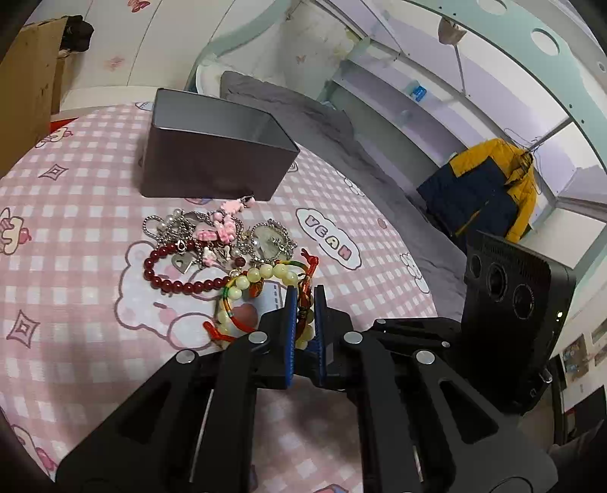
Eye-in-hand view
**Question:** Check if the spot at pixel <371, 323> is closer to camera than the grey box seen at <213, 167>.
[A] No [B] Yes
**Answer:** [A]

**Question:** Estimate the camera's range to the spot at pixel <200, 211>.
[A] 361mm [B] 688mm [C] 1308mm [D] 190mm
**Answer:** [D]

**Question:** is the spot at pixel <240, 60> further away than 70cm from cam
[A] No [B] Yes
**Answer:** [B]

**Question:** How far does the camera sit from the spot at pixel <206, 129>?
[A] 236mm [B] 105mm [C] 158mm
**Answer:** [A]

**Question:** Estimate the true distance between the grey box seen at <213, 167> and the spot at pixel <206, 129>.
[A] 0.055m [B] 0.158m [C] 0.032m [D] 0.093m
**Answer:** [D]

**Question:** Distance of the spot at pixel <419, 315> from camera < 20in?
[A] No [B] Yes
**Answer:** [B]

